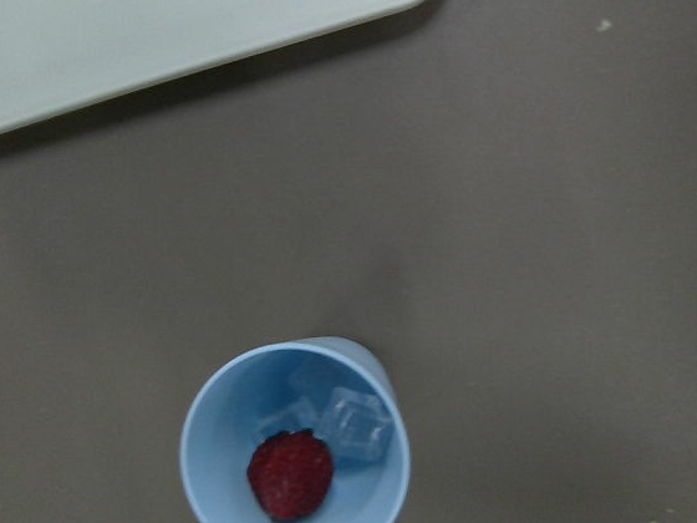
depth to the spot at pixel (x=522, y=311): 26.2cm
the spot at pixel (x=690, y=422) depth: 25.4cm
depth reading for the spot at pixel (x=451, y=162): 26.5cm
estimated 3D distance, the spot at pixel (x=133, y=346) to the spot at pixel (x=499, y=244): 18.3cm
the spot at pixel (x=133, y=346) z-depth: 28.5cm
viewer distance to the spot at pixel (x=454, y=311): 26.6cm
